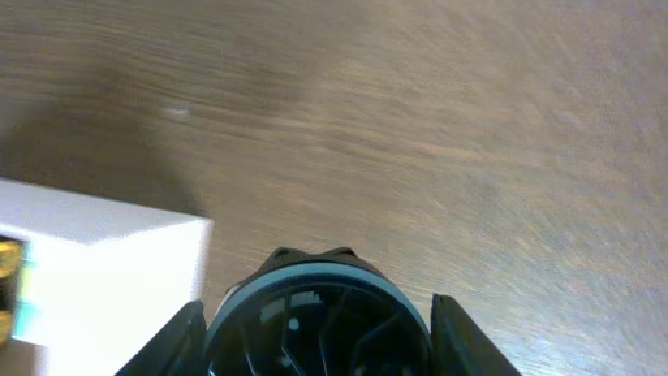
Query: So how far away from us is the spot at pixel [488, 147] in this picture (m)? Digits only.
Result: 0.216
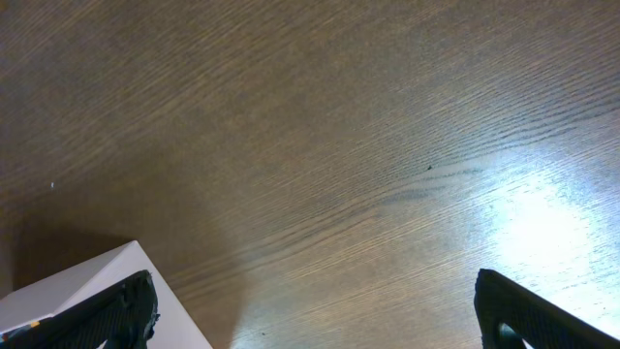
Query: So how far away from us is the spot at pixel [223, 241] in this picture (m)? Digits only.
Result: 0.316
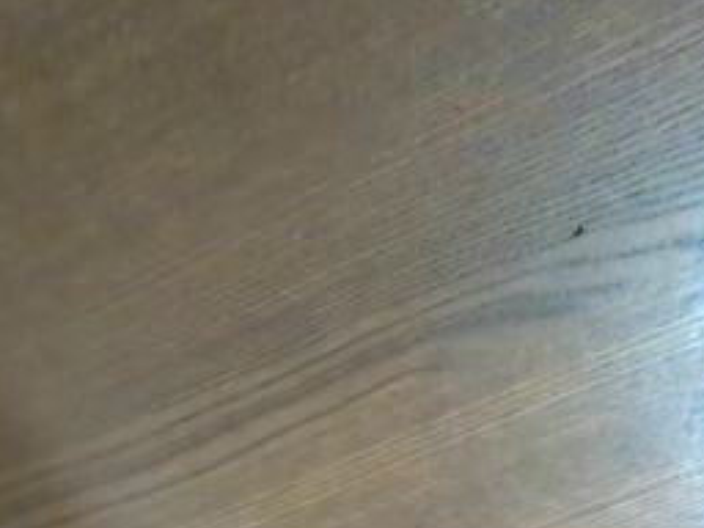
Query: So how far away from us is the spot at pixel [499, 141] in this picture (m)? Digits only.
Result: 0.274
